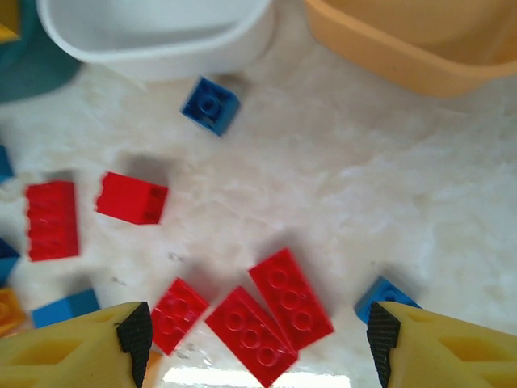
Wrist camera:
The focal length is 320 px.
Any idea how wide the small red plastic lego brick seen at (304,322) is? I need it in millimetres. No need to be exact. Digits only.
31
Report the longest visible dimension of the small red plastic lego brick seen at (304,322). I need it in millimetres. No need to be exact. Digits only.
62
Can you estimate how far the small red plastic lego brick seen at (304,322) is from the orange tub seen at (437,48)? I need it in millimetres. No need to be exact. Digits only.
219
what is distance of the small red plastic lego brick seen at (304,322) to the camera
I need it in millimetres. No need to be exact. Digits only.
212
